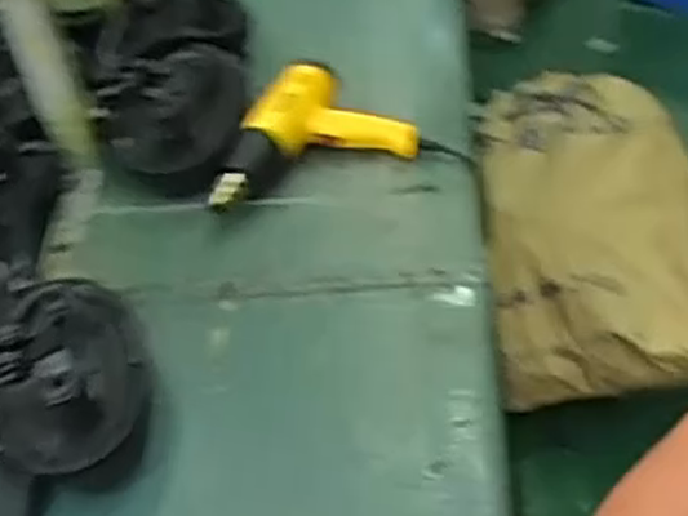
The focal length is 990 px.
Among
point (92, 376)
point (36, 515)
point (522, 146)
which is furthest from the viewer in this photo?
point (522, 146)

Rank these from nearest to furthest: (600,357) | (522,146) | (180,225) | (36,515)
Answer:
(36,515) → (180,225) → (600,357) → (522,146)

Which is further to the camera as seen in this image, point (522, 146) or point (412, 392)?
point (522, 146)

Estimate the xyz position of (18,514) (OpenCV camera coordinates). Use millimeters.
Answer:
(-318, 250, 962)

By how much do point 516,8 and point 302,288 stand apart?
1.678 m

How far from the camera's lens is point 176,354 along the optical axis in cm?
108.5

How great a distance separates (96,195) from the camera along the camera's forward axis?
49.47 inches

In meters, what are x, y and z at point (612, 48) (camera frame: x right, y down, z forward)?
(0.726, -0.567, 2.687)

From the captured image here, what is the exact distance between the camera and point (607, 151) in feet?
5.893

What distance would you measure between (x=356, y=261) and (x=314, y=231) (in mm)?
66

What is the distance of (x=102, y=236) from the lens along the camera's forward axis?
3.873 feet

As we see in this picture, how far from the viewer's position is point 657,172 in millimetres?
1758

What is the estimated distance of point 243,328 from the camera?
1.118 metres

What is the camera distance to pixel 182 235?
1.201m

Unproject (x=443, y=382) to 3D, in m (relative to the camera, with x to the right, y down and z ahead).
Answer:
(0.107, 0.134, 1.064)

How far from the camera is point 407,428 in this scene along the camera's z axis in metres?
1.012

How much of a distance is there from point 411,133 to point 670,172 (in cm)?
68.7

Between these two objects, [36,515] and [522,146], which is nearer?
[36,515]

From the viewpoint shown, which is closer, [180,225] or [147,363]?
[147,363]

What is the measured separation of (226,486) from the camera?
3.172ft

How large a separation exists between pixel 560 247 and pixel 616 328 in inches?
6.91

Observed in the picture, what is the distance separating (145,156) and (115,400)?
384mm

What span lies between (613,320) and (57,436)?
961 mm
